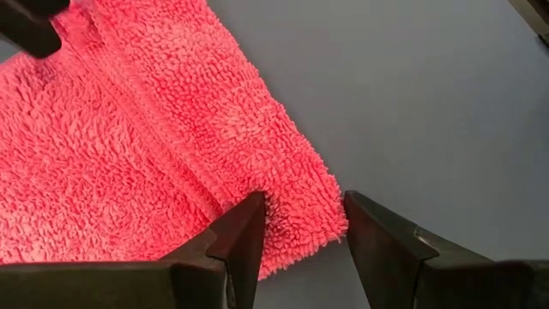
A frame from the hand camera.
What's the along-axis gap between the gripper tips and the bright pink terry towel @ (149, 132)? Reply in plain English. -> The axial distance from the jaws to the bright pink terry towel is 2.2 centimetres.
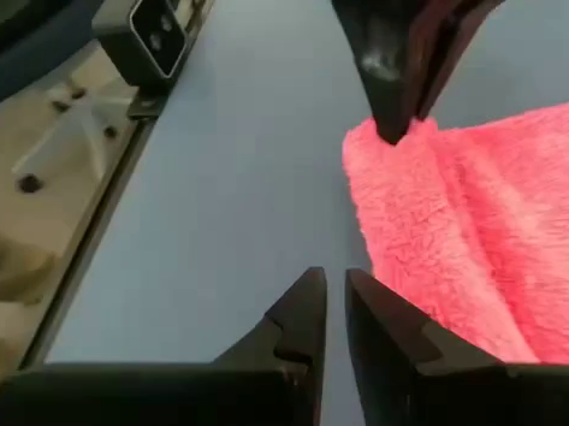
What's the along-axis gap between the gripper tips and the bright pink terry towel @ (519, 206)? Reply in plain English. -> The axial distance from the jaws to the bright pink terry towel is 6.9 centimetres.
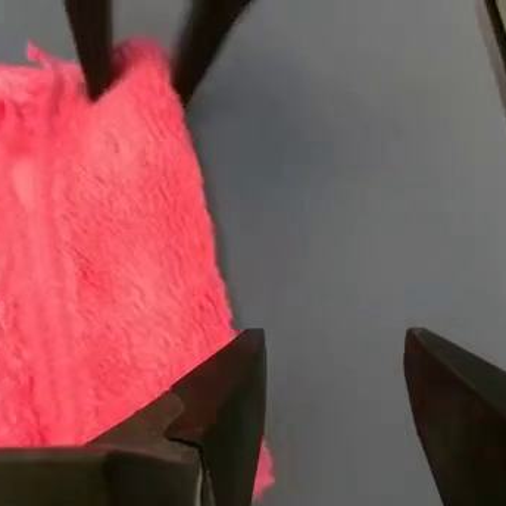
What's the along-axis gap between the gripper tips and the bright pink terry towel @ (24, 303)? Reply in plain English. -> The axial distance from the jaws to the bright pink terry towel is 2.8 centimetres.
